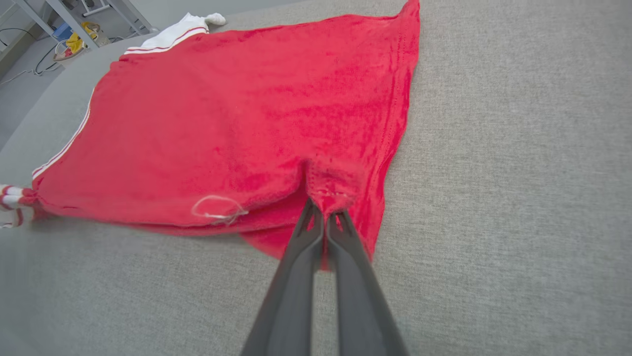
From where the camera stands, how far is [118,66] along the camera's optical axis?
0.36 meters

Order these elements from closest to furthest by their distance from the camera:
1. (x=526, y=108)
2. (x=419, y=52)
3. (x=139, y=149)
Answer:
1. (x=526, y=108)
2. (x=419, y=52)
3. (x=139, y=149)

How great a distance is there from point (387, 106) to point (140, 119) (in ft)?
0.92

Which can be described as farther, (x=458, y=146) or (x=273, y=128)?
(x=273, y=128)

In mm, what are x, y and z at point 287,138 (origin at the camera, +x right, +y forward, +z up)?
(-24, 209, 34)

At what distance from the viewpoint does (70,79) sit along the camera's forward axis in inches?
17.42

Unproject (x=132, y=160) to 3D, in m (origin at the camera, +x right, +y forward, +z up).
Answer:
(-0.195, 0.254, 0.018)

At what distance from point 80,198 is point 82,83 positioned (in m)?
0.28

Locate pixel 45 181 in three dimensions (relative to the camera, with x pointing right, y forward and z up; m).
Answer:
(-0.345, 0.292, -0.005)

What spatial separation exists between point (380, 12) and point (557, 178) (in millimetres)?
233

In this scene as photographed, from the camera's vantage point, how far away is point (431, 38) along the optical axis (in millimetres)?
223

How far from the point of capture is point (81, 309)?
0.721ft

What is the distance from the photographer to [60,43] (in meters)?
1.29

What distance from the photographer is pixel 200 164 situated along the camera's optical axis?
0.23 metres

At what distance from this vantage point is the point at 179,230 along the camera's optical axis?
20.8cm

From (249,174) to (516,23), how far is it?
0.27m

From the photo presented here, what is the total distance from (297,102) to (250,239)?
0.13 metres

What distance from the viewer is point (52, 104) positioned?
1.361ft

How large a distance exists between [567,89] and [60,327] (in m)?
0.49

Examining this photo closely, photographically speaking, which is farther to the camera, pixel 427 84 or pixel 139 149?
pixel 139 149

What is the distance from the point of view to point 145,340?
0.19 m

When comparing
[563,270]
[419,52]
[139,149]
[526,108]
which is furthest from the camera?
[139,149]

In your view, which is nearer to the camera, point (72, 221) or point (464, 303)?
point (464, 303)
